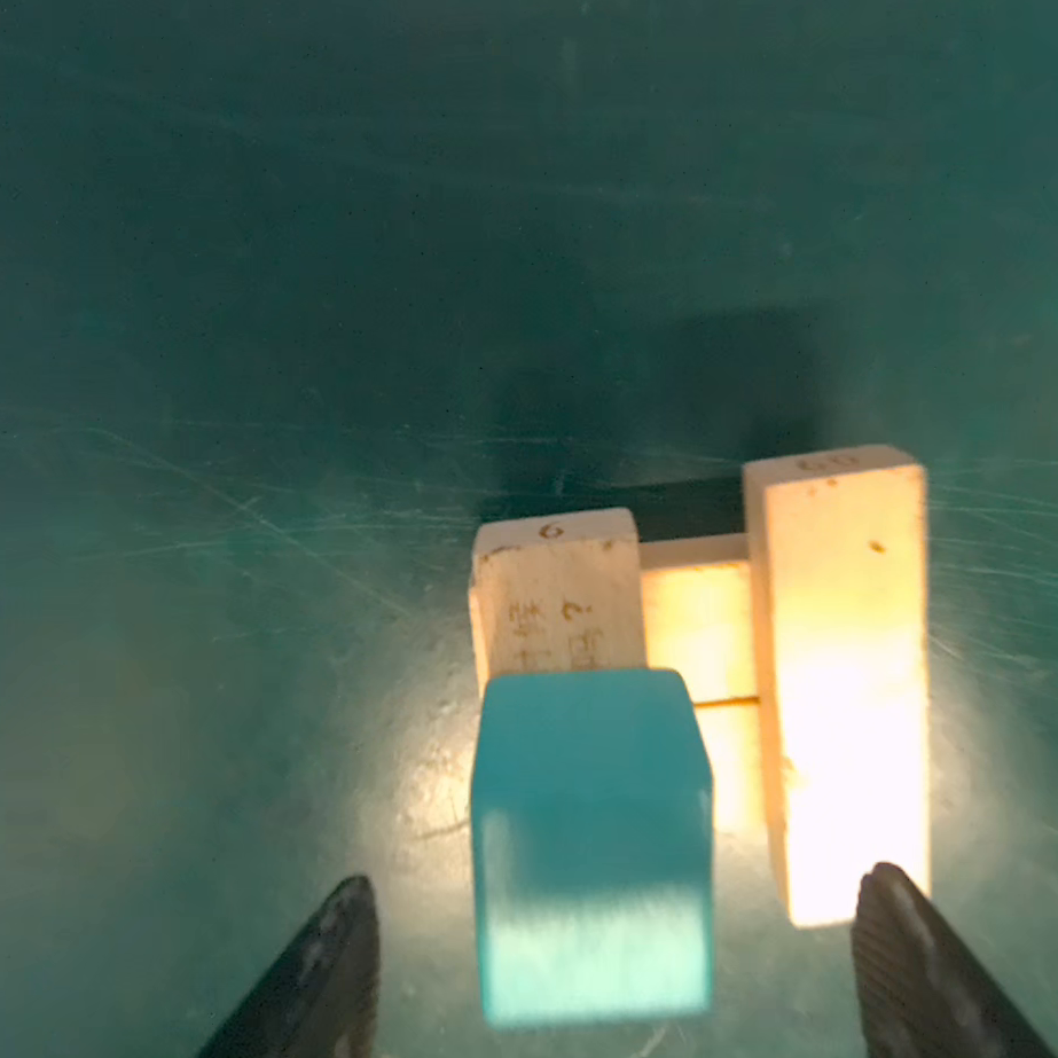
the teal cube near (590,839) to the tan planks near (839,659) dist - 0.048 m
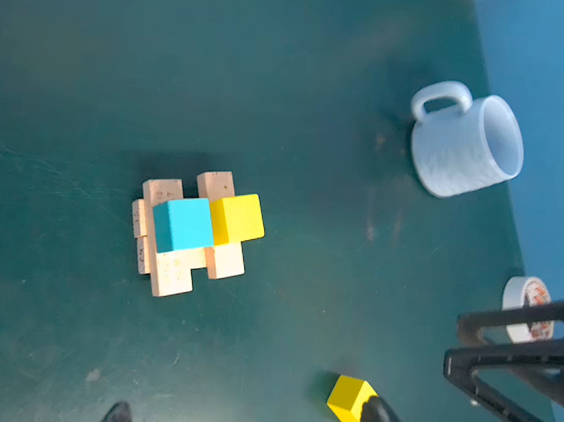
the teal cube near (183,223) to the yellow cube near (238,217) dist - 0.040 m
